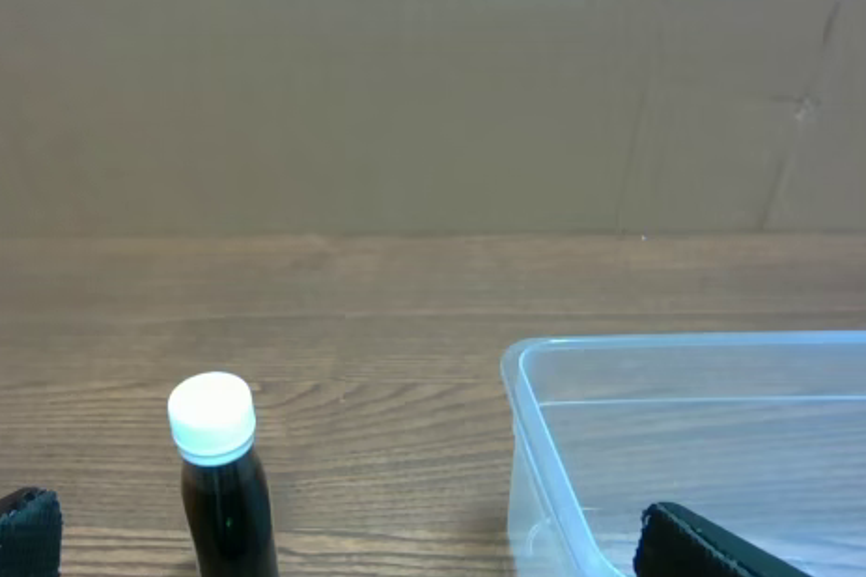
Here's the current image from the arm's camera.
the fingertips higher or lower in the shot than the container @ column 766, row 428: Lower.
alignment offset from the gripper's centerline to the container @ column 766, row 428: 19.1cm to the right, 9.7cm down.
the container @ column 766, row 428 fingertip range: 26.3cm.
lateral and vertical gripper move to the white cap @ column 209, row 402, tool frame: 4.8cm to the left, 5.1cm down.
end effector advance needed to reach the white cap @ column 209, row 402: 10.7cm.
